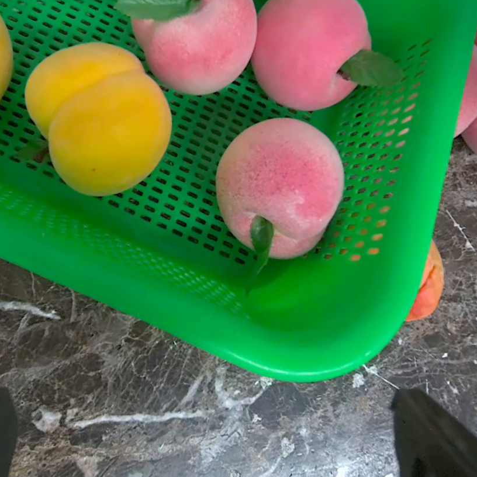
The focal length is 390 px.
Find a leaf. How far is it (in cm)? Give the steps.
Position in the image: (160, 0)
Endpoints: (115, 3), (200, 0)
Size in the image = sqrt((200 - 115)^2 + (3 - 0)^2) = 85 px
True size ≈ 4.7 cm
Depth = focal length * true size / size in the image = 390 * 4.7 / 85 = 21.6 cm
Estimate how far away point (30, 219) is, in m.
0.18
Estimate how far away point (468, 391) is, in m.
0.28
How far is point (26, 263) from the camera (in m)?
0.16
